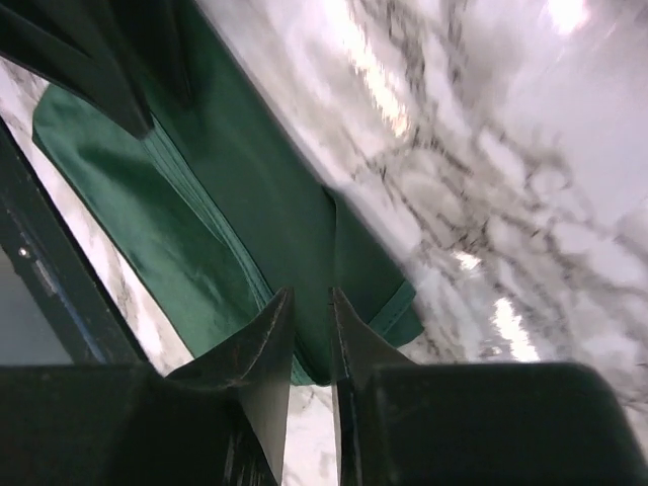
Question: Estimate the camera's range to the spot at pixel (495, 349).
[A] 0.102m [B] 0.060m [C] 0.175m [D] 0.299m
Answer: C

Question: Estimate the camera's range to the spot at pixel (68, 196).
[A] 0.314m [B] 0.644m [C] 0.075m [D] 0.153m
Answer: A

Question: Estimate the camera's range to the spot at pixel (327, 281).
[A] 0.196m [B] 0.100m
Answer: A

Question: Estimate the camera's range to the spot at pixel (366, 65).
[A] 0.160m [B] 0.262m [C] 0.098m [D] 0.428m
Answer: A

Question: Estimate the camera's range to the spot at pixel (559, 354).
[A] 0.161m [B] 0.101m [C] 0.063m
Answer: A

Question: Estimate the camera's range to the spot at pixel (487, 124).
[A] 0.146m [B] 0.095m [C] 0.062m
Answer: A

